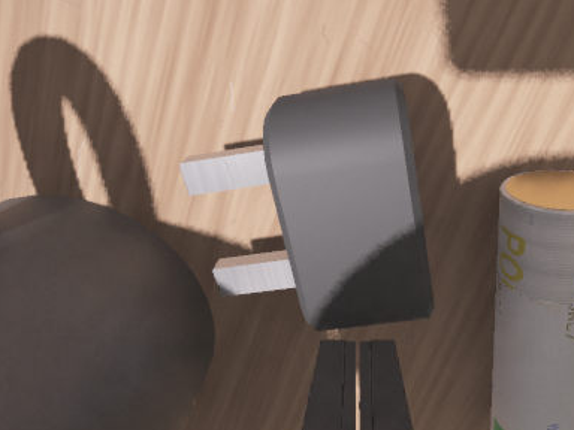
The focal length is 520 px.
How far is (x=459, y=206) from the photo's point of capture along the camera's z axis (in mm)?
105

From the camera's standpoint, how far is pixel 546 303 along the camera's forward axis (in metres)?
0.089

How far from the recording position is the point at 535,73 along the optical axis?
0.300 ft

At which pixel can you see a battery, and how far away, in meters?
[549, 327], 0.091 meters

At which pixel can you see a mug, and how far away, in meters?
(24,359), 0.082 meters

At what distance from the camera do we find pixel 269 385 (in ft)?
0.440

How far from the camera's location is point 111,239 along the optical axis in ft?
0.363

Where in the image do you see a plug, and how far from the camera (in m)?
[332,206], 0.082 m
